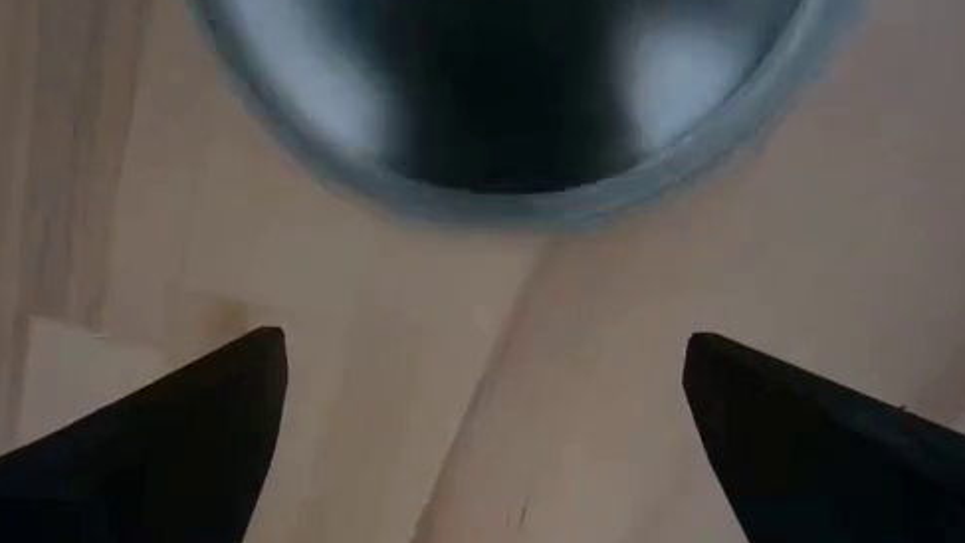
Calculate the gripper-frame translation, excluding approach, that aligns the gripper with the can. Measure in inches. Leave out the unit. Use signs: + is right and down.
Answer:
[0.4, -2.1]
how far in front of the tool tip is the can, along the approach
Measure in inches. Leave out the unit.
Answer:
2.7
